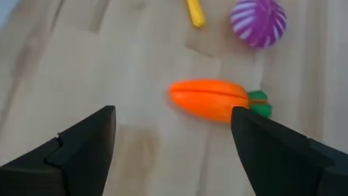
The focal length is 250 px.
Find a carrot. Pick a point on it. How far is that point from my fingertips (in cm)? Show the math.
Where the fingertips would meet: at (175, 116), depth ~ 11.0 cm
Carrot: at (211, 99), depth ~ 21.5 cm
Ahead = object depth - fingertip depth = 21.5 - 11.0 = 10.5 cm
Right of the fingertips ~ 4.1 cm
Down from the fingertips ~ 0.4 cm
Straight-line distance = sqrt(ahead**2 + right**2 + down**2) = sqrt(10.5**2 + 4.1**2 + 0.4**2) = 11.3 cm
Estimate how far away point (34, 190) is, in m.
0.047
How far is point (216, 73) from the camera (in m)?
0.257
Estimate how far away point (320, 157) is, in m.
0.063
